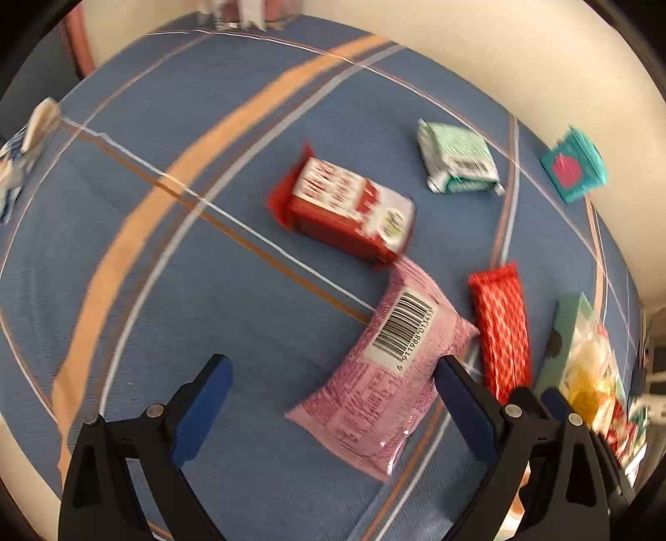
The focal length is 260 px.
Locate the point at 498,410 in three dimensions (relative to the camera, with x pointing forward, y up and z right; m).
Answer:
(0.066, -0.043, 0.057)

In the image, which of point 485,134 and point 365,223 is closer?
point 365,223

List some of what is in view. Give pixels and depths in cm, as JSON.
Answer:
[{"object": "red-and-white packet", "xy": [350, 212], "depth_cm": 12.8}, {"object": "pink packet", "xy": [387, 375], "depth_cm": 10.8}]

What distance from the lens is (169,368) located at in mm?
114

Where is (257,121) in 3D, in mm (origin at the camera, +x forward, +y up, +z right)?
(158, 124, -57)

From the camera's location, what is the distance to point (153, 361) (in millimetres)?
113

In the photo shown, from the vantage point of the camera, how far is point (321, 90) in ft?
0.581

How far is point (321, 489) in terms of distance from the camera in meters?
0.113

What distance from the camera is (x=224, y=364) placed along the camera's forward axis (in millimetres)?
98

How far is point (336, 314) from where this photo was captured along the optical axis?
0.138 meters

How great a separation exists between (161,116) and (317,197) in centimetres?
17.3

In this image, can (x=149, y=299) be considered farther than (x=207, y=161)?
No

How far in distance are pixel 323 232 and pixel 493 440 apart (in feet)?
0.397

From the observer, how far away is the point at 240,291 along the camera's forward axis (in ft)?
0.431

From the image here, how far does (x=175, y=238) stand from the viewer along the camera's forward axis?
0.130 m

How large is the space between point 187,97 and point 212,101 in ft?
0.103

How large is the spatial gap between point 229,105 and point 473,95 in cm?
30.3

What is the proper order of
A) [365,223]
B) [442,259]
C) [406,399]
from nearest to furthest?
[406,399], [365,223], [442,259]
